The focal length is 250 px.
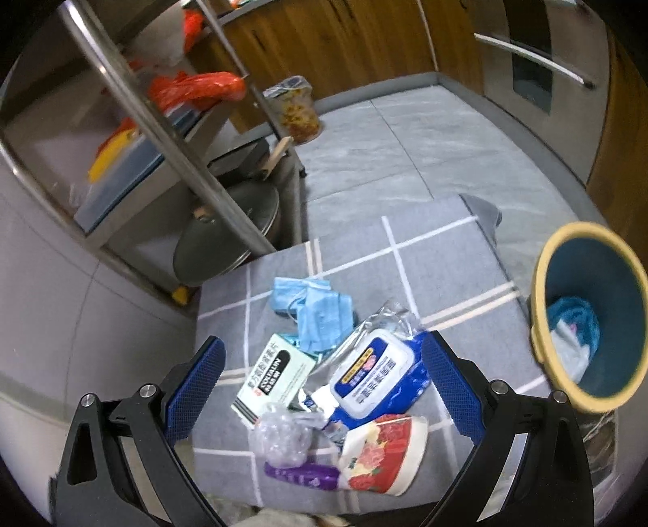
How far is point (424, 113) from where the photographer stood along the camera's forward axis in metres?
0.922

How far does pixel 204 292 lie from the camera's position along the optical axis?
0.455 metres

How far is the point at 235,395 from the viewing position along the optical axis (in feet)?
1.044

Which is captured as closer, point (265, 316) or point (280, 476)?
point (280, 476)

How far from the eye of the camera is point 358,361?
263 millimetres

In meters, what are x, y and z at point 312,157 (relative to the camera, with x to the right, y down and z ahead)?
(-0.054, -0.476, 1.003)

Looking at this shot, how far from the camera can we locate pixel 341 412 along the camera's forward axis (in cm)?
24.0

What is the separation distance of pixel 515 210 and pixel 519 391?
56.0cm

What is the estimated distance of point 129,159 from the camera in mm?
249

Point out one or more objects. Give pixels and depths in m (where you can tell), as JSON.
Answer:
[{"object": "crumpled clear plastic wrap", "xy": [282, 440]}, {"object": "purple tube", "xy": [302, 475], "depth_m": 0.202}, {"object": "red-flowered paper cup", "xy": [383, 454], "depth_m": 0.186}, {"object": "pale green box", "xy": [276, 375], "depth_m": 0.287}, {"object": "blue bin", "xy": [543, 316]}, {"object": "grey checked cushion", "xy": [429, 260], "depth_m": 0.321}]

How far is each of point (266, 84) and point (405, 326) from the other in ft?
4.469

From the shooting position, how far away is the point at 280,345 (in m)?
0.304

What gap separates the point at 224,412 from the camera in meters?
0.307

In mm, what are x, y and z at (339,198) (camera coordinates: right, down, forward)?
(49, -229, 800)

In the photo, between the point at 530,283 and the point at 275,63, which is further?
the point at 275,63

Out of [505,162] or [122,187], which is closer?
[122,187]

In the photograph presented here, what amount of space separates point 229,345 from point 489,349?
37.1cm

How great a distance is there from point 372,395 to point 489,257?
0.766ft
